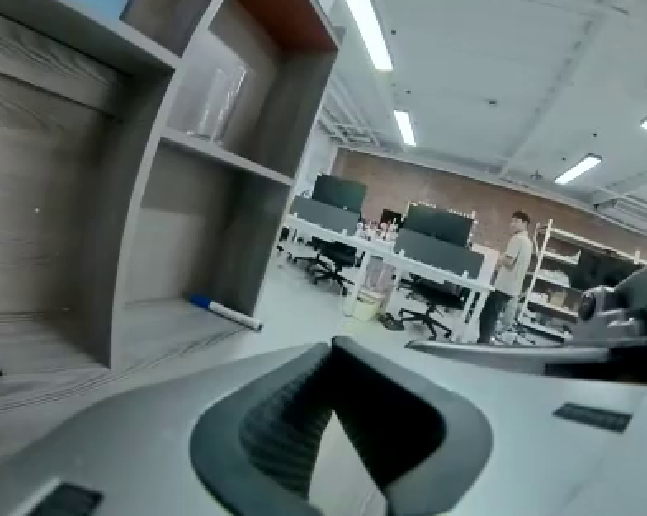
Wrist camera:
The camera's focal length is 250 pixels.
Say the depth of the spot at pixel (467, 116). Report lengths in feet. The depth is 9.3 ft.
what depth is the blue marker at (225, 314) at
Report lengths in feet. 1.4 ft, roughly.
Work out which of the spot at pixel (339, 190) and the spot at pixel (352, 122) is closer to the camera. Should be the spot at pixel (339, 190).
